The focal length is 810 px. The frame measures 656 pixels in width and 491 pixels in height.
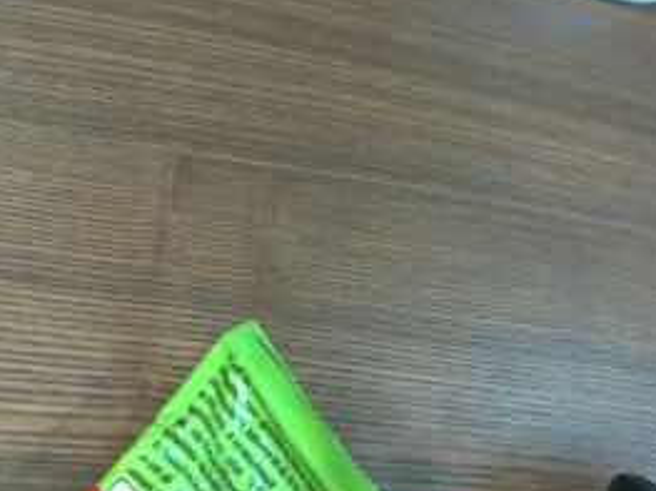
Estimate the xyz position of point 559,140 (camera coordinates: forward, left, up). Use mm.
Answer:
(346, -92, 43)

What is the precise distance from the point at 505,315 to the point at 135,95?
0.16m

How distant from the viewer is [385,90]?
31.3 cm

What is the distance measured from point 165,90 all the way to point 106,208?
0.05 m

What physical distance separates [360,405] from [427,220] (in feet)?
0.24

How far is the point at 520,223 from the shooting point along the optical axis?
329 mm

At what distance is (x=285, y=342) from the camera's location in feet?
0.90

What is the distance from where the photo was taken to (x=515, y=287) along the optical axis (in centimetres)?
32.2

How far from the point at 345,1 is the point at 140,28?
0.08 meters

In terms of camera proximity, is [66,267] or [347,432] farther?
[347,432]

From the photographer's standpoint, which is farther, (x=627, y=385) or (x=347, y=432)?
(x=627, y=385)

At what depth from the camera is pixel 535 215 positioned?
1.093ft

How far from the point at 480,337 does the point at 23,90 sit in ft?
0.60

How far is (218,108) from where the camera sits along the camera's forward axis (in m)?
0.28

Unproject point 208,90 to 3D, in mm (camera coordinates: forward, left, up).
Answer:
(279, 42, 54)

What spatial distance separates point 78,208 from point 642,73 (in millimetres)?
255

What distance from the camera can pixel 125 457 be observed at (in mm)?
219

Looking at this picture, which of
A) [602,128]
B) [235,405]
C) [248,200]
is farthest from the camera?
[602,128]

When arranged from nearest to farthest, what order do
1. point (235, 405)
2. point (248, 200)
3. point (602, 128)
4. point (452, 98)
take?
point (235, 405) < point (248, 200) < point (452, 98) < point (602, 128)

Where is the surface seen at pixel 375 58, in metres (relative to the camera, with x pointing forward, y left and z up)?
(0.314, -0.017, 0.071)

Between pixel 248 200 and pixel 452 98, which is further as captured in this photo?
pixel 452 98

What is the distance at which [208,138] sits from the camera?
27.6 cm

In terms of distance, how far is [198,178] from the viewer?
0.890ft
